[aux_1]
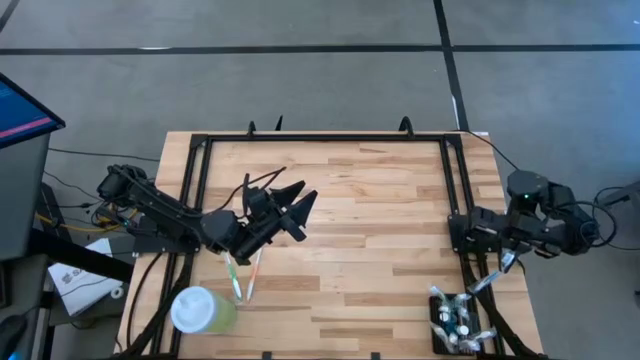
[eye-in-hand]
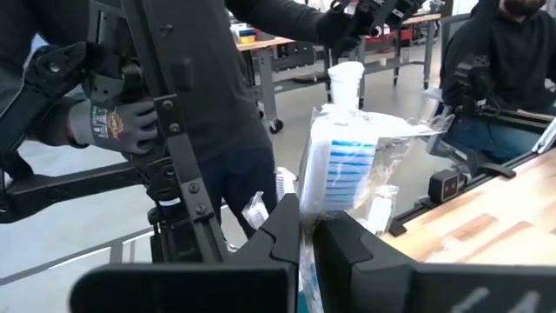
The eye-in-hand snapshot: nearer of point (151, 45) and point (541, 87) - point (151, 45)
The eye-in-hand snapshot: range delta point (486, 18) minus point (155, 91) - 0.578 m
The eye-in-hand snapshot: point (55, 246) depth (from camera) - 1.900 m
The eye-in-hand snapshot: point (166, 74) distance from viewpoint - 0.223 m
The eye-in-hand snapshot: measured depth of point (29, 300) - 1.505 m
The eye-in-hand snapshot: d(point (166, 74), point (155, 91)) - 0.016 m
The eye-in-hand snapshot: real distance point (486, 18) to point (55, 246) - 2.584 m
